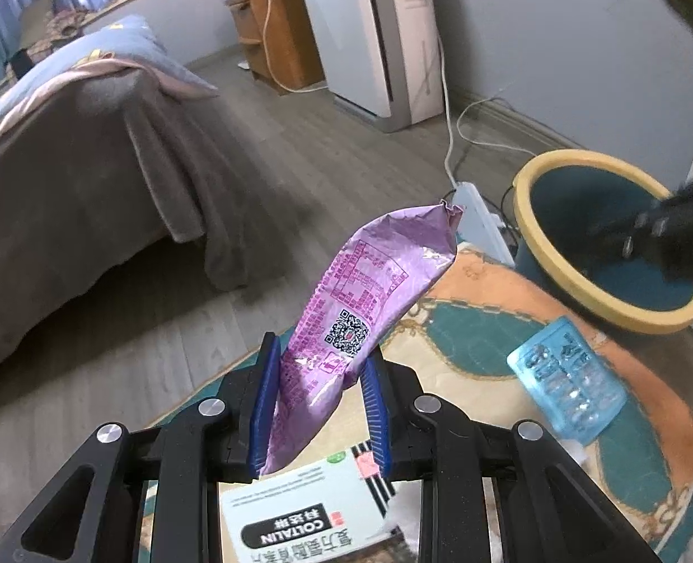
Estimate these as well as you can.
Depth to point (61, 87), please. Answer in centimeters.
The camera is 34.0 centimeters from point (61, 87).
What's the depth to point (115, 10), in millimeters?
Looks like 1593 millimeters.
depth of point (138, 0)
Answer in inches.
64.4 inches from the camera.
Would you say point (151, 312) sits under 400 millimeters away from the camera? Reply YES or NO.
NO
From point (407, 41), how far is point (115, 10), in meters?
About 2.587 meters apart.
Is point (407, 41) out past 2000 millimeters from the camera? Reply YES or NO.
NO
